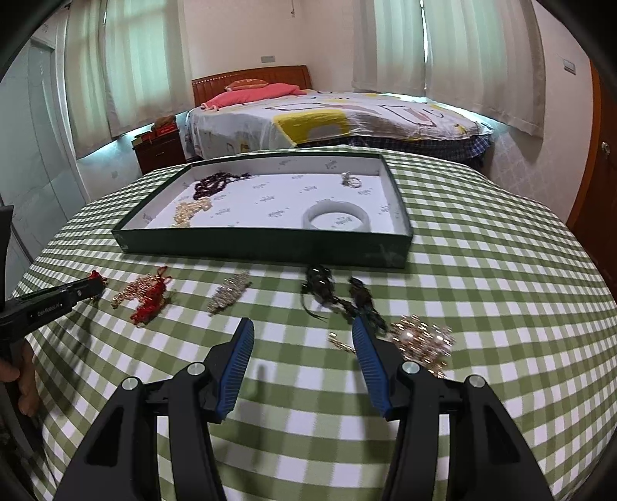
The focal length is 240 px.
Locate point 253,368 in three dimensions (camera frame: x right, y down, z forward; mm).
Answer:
(-30, 65, 137)

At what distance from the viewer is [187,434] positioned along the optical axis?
44 mm

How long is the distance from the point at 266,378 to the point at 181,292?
11.2cm

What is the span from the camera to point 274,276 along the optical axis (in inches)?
7.69

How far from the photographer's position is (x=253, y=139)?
24.23 inches

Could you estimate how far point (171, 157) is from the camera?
1777 mm

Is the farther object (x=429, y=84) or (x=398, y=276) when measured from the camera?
(x=429, y=84)

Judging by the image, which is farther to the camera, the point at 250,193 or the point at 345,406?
the point at 250,193

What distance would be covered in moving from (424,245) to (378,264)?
0.064 m

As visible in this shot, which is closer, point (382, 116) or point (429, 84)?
point (382, 116)

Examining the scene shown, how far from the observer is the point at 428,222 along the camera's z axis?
239 millimetres

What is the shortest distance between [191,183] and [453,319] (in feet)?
1.423

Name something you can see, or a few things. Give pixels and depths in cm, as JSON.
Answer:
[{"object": "pearl-and-gold brooch", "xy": [422, 339], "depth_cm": 12.5}]

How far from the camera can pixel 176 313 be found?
0.172 m

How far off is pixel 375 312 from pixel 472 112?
163.9 centimetres

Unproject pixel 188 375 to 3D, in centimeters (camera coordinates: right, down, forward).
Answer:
(-3.8, 3.7, 6.6)

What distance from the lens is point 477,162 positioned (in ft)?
3.756

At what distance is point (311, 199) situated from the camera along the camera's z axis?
11.31 inches
